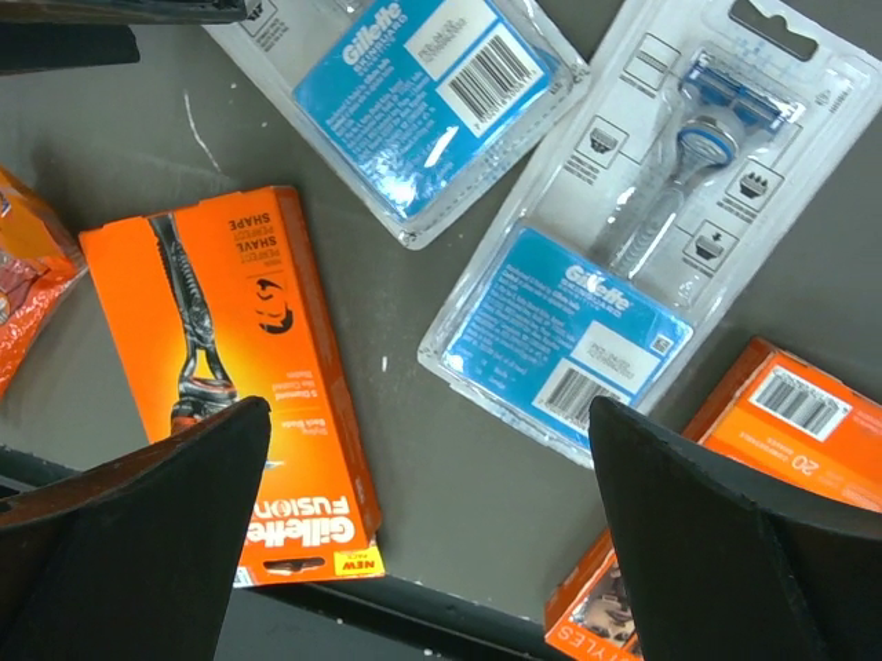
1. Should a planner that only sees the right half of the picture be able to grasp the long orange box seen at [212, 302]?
no
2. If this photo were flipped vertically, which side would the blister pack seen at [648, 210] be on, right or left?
right
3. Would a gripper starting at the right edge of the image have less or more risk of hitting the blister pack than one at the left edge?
more
